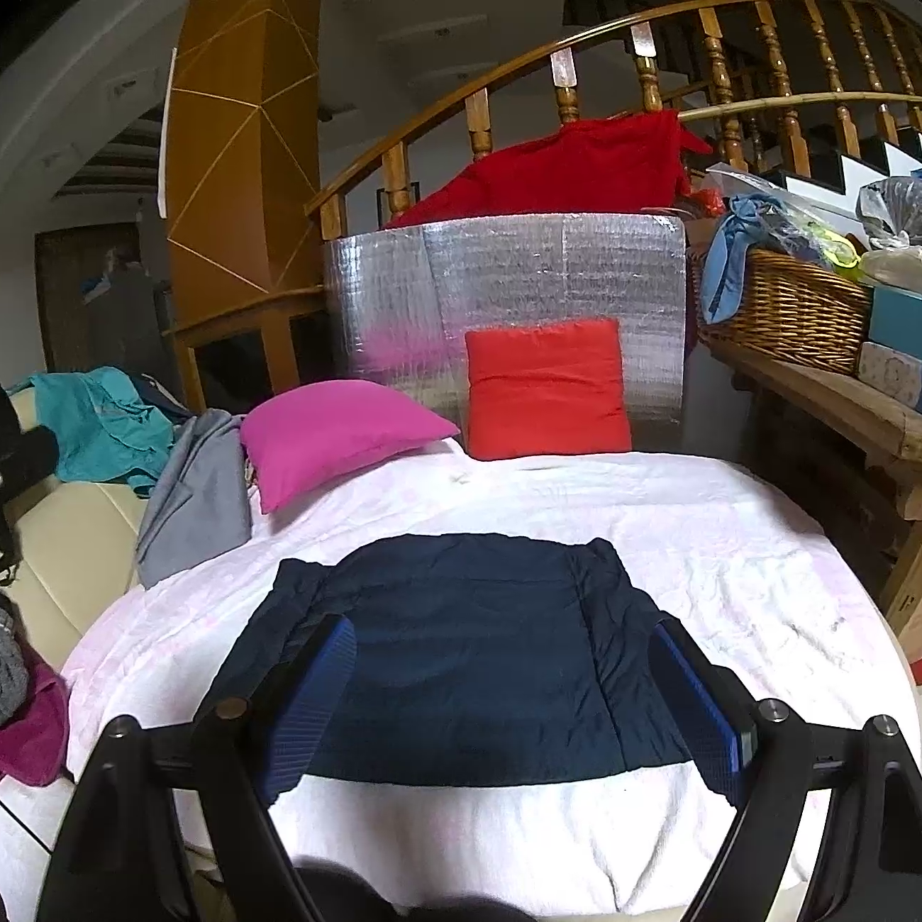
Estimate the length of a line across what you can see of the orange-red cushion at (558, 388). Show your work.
Physical span: about 38.2 cm
Opposite edges: (469, 395), (623, 384)
Span in the image = sqrt((623 - 469)^2 + (395 - 384)^2) = 154 px
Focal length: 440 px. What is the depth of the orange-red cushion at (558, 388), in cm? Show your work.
Distance = focal length * physical span / span in the image = 440 * 38.2 / 154 = 109.1 cm
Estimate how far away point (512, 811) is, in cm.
29.5
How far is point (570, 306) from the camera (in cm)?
105.0
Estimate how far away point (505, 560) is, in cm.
49.6
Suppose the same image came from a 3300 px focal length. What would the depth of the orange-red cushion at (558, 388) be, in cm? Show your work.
Distance = focal length * physical span / span in the image = 3300 * 38.2 / 154 = 818.6 cm
